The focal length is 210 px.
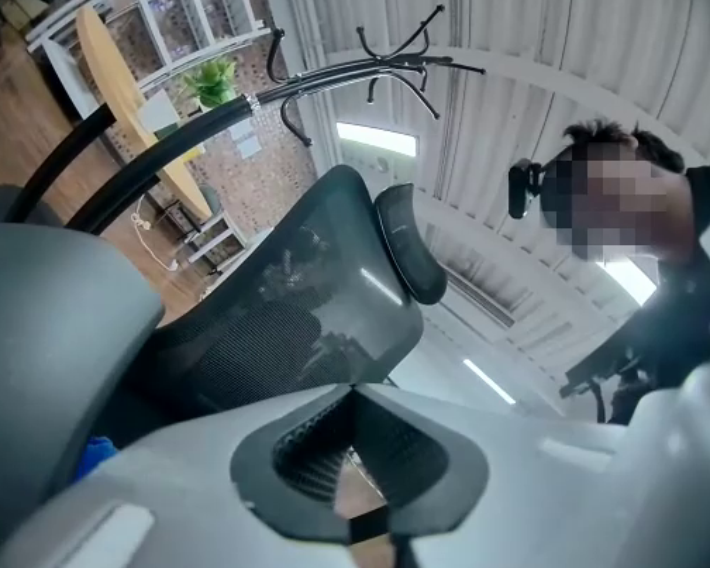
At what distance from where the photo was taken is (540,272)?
5.540ft

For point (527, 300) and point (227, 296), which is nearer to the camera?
point (227, 296)

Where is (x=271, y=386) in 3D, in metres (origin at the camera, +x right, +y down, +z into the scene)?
(-0.131, 0.165, 0.307)

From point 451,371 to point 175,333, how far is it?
13.838 ft

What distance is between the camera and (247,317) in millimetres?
269

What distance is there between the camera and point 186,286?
1.662m

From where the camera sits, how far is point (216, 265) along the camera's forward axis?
2661mm

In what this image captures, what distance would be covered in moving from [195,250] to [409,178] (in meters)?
2.999

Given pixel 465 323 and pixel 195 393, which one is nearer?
pixel 195 393

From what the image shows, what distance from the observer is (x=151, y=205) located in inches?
64.26

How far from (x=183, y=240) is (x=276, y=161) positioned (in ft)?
5.347

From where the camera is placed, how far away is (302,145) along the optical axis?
104.70 inches

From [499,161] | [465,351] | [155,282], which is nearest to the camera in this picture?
[155,282]

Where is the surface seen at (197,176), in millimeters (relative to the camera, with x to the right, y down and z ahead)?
(-1885, -1279, 2009)

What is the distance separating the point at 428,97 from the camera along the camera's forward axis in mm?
1519

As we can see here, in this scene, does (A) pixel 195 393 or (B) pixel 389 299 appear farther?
(B) pixel 389 299

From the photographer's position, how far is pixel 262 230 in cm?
310.9

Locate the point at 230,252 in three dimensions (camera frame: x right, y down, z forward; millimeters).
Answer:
(-1758, -428, 2705)

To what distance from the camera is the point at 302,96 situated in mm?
338

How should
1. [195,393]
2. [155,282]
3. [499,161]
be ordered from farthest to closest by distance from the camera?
[499,161] > [155,282] > [195,393]

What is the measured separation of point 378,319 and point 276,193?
10.070ft

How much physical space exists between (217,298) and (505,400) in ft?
14.358

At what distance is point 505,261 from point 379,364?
6.796 ft
